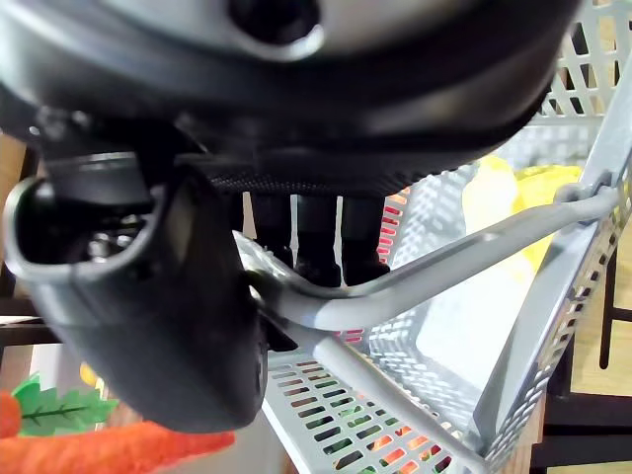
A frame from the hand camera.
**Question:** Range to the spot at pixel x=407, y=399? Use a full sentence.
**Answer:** Measured from the camera, the spot at pixel x=407, y=399 is 11.8 cm away.

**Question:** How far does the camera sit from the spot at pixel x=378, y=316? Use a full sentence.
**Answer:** The z-distance from the camera to the spot at pixel x=378, y=316 is 7.8 cm.

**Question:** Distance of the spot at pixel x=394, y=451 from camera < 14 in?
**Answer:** Yep.

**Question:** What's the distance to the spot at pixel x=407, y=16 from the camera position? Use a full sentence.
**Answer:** The depth of the spot at pixel x=407, y=16 is 3.6 cm.

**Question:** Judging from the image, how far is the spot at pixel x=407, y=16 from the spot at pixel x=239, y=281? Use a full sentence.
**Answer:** As the crow flies, the spot at pixel x=407, y=16 to the spot at pixel x=239, y=281 is 5.5 cm.

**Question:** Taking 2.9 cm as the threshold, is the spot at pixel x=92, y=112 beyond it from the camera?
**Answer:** Yep.

